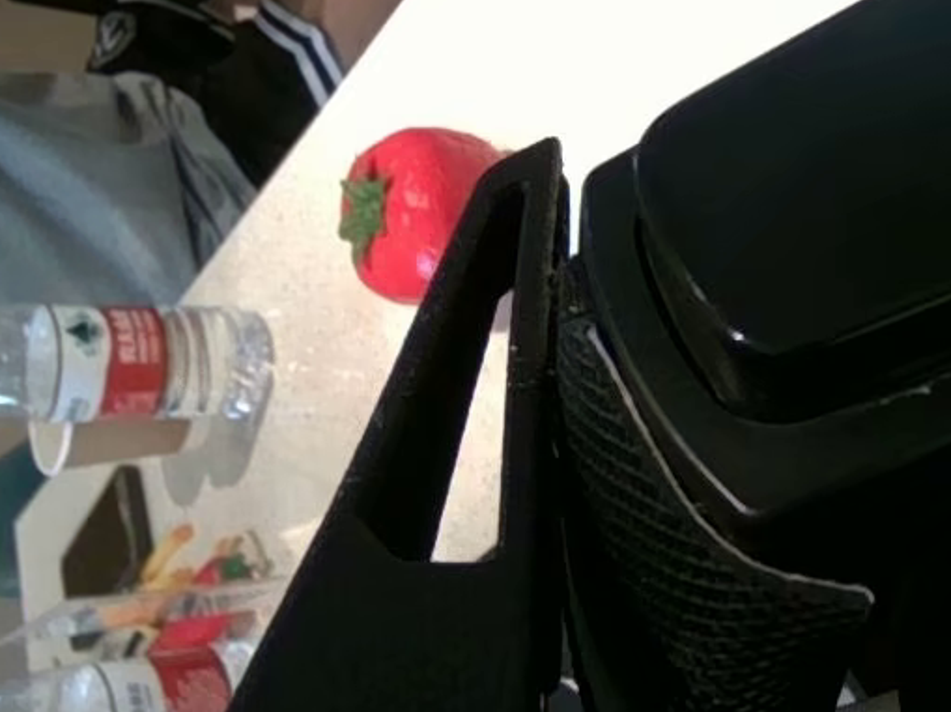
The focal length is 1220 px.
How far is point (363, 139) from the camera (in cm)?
62.6
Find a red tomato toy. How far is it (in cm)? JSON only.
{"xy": [410, 184], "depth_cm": 41.8}
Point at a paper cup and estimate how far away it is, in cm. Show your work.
Pixel: (111, 441)
Edge pixels: (33, 449), (186, 442)
Size in the image = √((186 - 33)² + (449 - 442)²) = 153 px
Real size ≈ 8.6 cm
Distance = focal length · real size / size in the image = 1220 · 8.6 / 153 = 68.6 cm
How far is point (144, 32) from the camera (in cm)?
123.0
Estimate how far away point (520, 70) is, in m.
0.519
